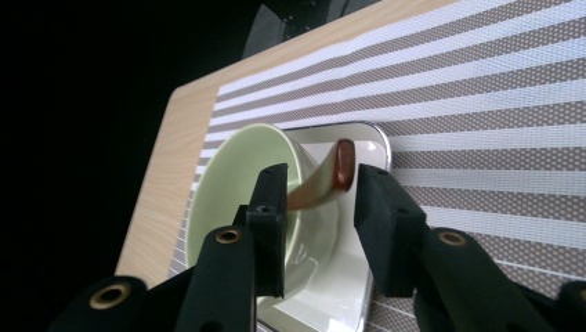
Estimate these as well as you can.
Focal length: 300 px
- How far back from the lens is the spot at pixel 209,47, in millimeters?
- It's 1279 mm away.
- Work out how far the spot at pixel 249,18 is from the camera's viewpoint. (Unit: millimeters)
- Roughly 1418 mm from the viewpoint.
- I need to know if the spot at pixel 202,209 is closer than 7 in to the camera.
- nope
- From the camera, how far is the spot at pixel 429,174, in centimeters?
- Around 18.0 cm.
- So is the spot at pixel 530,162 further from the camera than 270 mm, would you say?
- nope
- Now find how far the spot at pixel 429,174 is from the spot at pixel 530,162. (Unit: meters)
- Close to 0.049 m.
